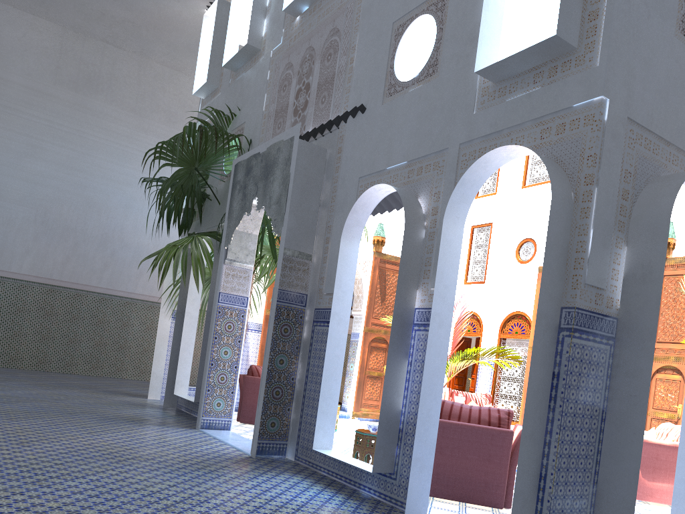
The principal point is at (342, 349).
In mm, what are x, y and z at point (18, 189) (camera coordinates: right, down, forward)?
(-4771, -2352, 8625)

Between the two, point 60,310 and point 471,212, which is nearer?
point 60,310

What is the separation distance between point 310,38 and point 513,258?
4.98 meters

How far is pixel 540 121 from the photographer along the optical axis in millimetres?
2707

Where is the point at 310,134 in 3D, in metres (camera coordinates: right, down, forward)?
(-0.26, -1.69, 4.61)

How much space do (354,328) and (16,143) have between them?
5648mm

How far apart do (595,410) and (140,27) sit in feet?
28.8

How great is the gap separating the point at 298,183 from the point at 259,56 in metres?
2.31

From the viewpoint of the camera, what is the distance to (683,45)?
9.02 ft

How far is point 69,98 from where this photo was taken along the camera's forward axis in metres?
8.92

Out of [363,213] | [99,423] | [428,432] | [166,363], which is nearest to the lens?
[428,432]

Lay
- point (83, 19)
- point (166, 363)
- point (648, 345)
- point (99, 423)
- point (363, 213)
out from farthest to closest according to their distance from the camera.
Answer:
point (83, 19)
point (166, 363)
point (99, 423)
point (363, 213)
point (648, 345)

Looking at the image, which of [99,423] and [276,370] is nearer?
[276,370]

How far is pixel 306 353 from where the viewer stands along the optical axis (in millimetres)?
4277

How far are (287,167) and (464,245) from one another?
5.95 metres

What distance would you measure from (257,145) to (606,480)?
170 inches

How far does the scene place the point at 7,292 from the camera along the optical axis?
28.3ft

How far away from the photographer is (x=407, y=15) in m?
3.71

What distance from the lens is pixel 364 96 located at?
4.01 meters

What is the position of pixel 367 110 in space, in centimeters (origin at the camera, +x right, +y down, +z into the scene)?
(17, -161, 395)

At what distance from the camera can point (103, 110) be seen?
362 inches

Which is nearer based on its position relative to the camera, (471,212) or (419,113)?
(419,113)

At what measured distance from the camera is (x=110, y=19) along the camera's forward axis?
8416mm
